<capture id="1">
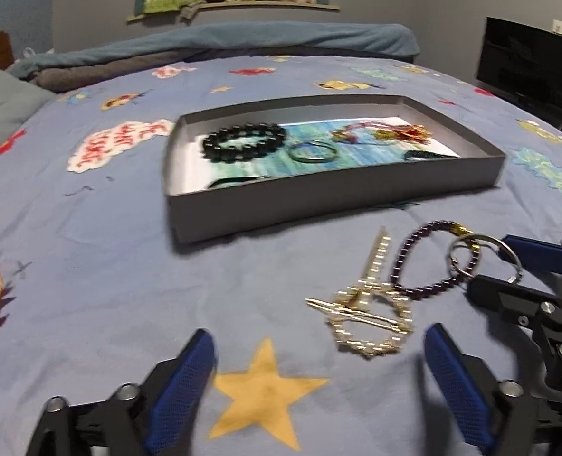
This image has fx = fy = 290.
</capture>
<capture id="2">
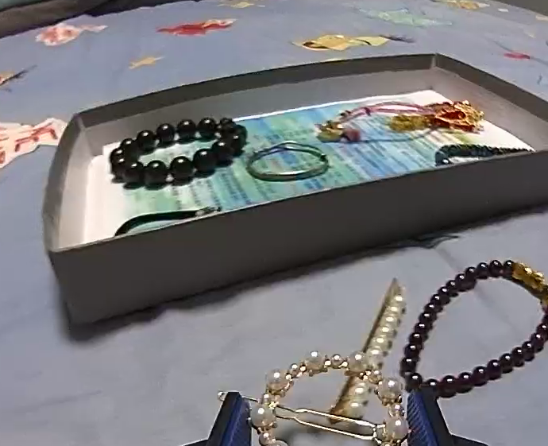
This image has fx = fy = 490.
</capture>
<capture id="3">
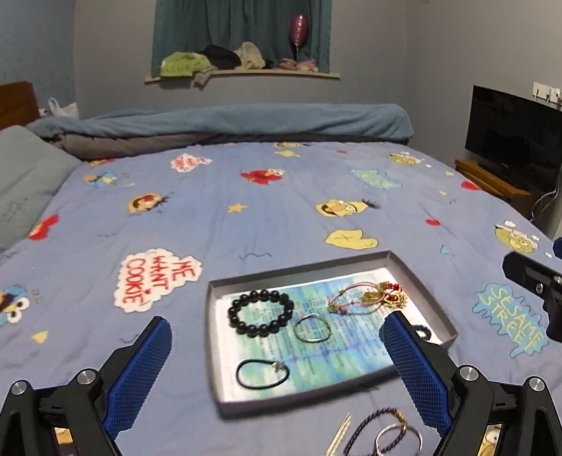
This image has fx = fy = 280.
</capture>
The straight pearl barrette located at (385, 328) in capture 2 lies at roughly seventeen centimetres from the camera.
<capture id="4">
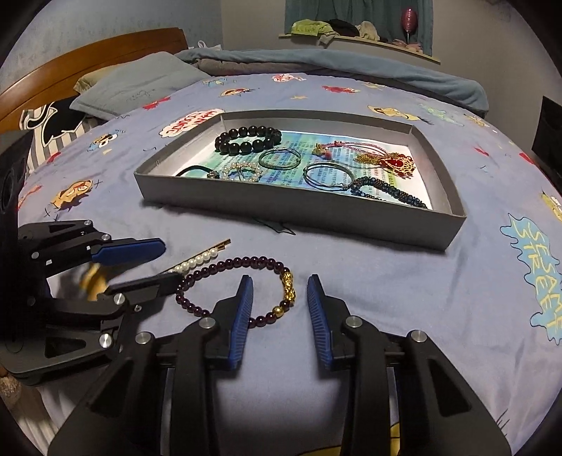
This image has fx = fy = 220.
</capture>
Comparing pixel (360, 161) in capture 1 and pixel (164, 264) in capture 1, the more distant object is pixel (360, 161) in capture 1.
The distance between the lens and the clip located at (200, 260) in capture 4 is fourteen centimetres.
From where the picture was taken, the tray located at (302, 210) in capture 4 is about fifteen centimetres away.
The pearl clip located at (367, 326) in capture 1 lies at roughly thirteen centimetres from the camera.
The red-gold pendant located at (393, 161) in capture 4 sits twenty-one centimetres from the camera.
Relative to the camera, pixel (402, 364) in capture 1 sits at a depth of eleven centimetres.
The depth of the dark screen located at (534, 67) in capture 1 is eighty-nine centimetres.
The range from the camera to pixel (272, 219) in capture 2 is nineteen centimetres.
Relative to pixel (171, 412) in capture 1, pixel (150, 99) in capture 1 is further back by forty-six centimetres.
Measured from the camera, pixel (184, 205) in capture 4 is eighteen centimetres away.
